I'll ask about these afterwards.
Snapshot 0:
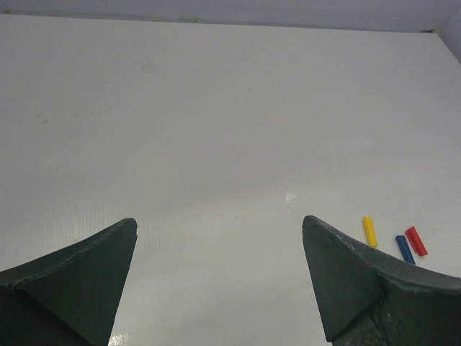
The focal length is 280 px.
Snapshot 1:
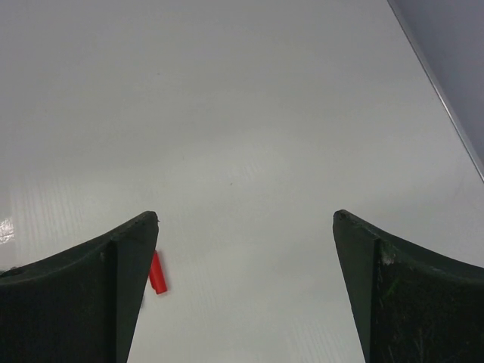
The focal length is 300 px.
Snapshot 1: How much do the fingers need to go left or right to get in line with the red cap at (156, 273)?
3.4 inches left or so.

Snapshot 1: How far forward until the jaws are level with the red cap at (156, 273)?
1.3 inches ahead.

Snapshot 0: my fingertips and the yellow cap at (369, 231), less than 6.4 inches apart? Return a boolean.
false

